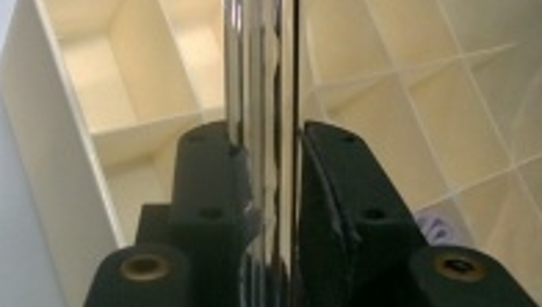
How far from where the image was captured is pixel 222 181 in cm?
9.1

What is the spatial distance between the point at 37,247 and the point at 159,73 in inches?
3.19

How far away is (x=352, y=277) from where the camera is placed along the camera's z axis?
7.8 cm

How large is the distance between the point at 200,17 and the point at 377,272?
0.728 feet

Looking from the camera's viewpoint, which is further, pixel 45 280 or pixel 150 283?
pixel 45 280

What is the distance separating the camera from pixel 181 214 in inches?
3.22

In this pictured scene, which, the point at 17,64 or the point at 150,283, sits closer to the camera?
the point at 150,283

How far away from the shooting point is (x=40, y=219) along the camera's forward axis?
21.8 centimetres

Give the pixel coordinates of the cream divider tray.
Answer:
[341,81]

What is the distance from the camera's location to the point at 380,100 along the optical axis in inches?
11.71

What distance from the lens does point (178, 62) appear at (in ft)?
0.74

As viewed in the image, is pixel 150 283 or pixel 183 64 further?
pixel 183 64

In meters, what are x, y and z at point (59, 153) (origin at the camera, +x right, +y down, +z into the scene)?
(-0.065, 0.000, 0.178)

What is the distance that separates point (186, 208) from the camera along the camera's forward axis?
84mm

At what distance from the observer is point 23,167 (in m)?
0.22

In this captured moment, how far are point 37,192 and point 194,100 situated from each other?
2.61 inches

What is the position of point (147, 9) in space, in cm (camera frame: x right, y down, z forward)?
(-4.9, -5.6, 23.0)

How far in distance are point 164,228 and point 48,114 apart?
0.11m
